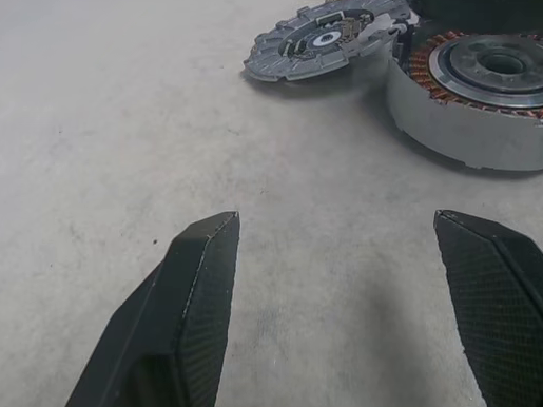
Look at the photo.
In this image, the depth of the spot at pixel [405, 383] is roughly 0.103 meters.
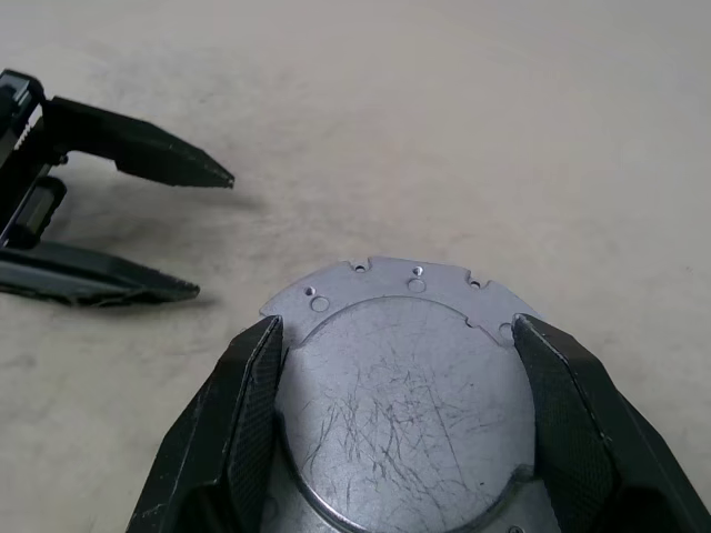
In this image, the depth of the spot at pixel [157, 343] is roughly 0.153 meters.
